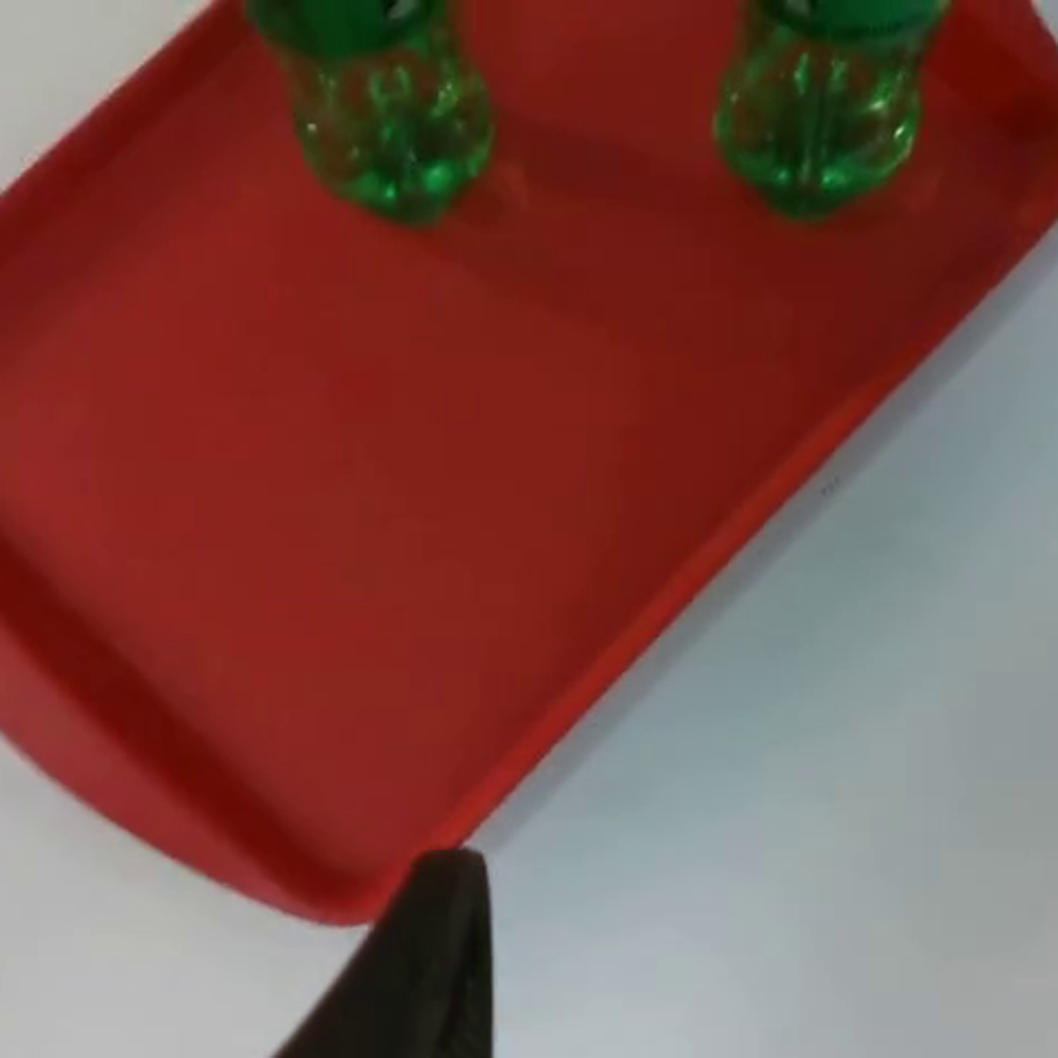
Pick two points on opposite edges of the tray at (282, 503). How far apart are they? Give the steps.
Actual size ≈ 25.4 cm
Edges: (175, 42), (720, 564)
Apparent size = √((720 - 175)² + (564 - 42)²) = 755 px
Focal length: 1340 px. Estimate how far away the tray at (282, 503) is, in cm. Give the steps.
Distance from the camera = focal length × actual size / apparent size = 1340 × 25.4 / 755 = 45.1 cm
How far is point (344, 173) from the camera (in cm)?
42.6
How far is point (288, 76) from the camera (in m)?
0.38
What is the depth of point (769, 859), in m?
0.39
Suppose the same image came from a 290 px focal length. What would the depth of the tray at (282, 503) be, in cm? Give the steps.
Distance from the camera = focal length × actual size / apparent size = 290 × 25.4 / 755 = 9.8 cm
